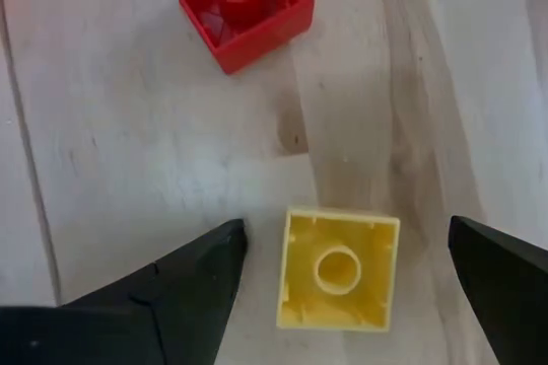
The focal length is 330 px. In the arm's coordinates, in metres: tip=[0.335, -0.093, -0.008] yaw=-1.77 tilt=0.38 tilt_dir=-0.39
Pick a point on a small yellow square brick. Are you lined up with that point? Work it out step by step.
Small yellow square brick: at (337, 271)
Spot straight below the gripper: (354, 236)
Gap right in the picture ≈ -0.006 m
Gap up in the picture ≈ -0.008 m
Picture right, in the arm's axes = (cos(yaw), sin(yaw)) = (cos(-1.77), sin(-1.77)) = (-0.198, -0.980)
Picture up, in the arm's axes = (-sin(yaw), cos(yaw)) = (0.980, -0.198)
Move = gap right × picture right + gap up × picture up = -0.006 × (-0.198, -0.980) + (-0.008) × (0.980, -0.198) = (-0.007, 0.007) m
New position = tip + move = (0.335, -0.093) + (-0.007, 0.007) = (0.328, -0.086) m
Distance to move = √((-0.007)² + 0.007²) = 0.010 m
Lined up (within 0.02 m)? 0.010 < 0.02, so yes
